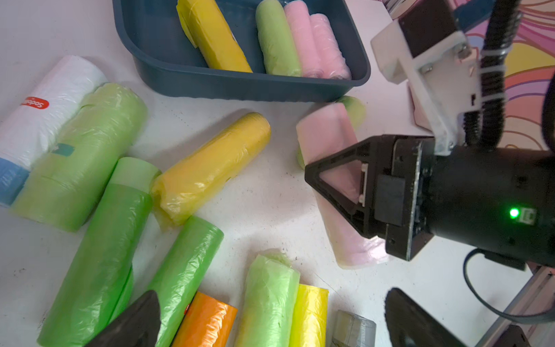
Work out how far the pink roll seen at (327, 139) is from the camera's viewpoint.
203 mm
Work out how far point (455, 107) is from the camera's viewpoint.
146 mm
Work out how far point (153, 341) is from the camera's viewpoint.
90 mm
Work out how far point (155, 299) is from the camera's viewpoint.
92 mm
Work out how far point (280, 41) is from the camera's viewpoint.
345 mm
Work out how far point (540, 88) is from the camera's viewpoint.
476 mm
Find the real distance, not the image one, between the pink roll seen at (327, 139) and point (219, 198).
148 mm
Work out which of point (219, 198) and point (327, 75) is closer to the camera.
point (219, 198)
